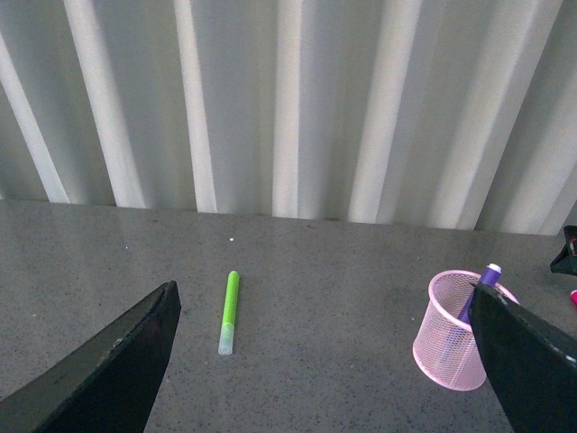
In terms of depth, which comes first from the camera: the cup at (445, 348) or the spot at (136, 126)? -> The cup at (445, 348)
depth check: the spot at (341, 48) vs the spot at (431, 147), which is farther -> The spot at (431, 147)
The spot at (201, 224) is how far from the camera? -> Approx. 25.6 inches
please estimate depth for the spot at (261, 57) -> Approx. 22.0 inches
What's the camera's distance to the spot at (15, 298)? -> Approx. 18.6 inches
46 inches: is the spot at (437, 108) farther than that from the camera? (Y/N) -> N
